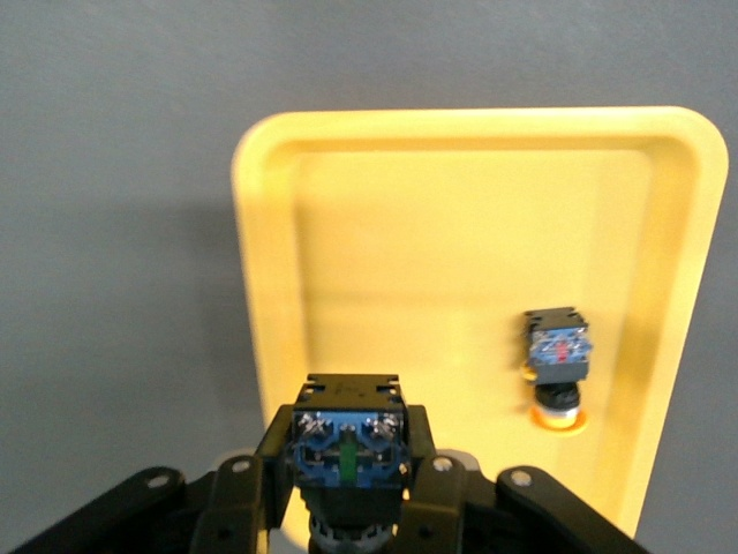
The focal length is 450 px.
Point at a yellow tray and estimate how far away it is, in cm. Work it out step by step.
Position in the image: (404, 233)
Edges: (236, 214), (687, 329)
Apparent size = sqrt((687 - 236)^2 + (329 - 214)^2) = 465 px
Real size: about 27.3 cm
Depth = focal length * real size / apparent size = 450 * 27.3 / 465 = 26.4 cm
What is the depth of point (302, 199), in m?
0.28
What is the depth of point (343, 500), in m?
0.13
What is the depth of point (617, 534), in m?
0.09
